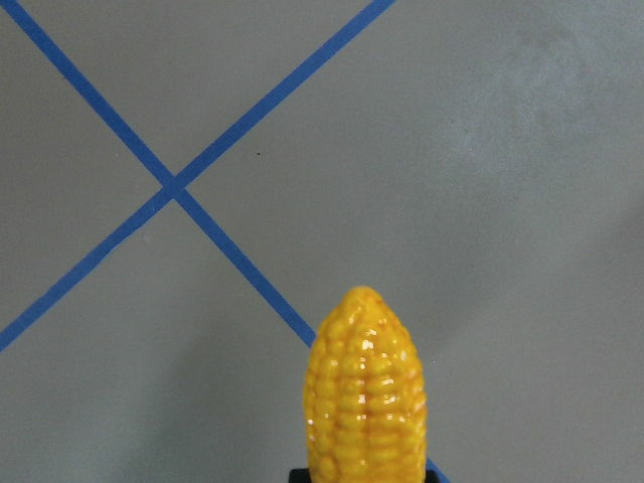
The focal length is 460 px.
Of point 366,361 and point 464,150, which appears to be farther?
point 464,150

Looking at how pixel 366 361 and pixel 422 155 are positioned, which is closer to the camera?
pixel 366 361

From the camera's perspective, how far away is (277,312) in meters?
0.312

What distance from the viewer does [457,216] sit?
1.011 ft

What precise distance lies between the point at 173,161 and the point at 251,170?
5.2 cm

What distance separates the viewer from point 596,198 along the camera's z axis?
1.007 feet

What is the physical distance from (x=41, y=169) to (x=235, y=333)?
170mm

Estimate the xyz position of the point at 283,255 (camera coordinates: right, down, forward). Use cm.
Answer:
(-2.6, 1.0, 31.0)

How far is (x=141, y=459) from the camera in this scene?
31.7 centimetres

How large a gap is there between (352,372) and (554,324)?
22.1 cm

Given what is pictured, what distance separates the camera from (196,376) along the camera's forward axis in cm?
31.4

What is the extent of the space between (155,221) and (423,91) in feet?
0.648

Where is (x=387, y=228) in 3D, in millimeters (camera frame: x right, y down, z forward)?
(44, -7, 309)

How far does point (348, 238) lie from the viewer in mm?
309

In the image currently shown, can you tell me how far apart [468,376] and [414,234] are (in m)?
0.103

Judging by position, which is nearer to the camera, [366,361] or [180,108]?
[366,361]

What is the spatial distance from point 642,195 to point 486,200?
0.340ft

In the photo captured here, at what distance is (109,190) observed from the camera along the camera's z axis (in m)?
0.310

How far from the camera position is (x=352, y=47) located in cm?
30.5

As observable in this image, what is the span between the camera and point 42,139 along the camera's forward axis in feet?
1.012

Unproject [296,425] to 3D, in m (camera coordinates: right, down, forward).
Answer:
(-0.017, 0.126, 0.315)
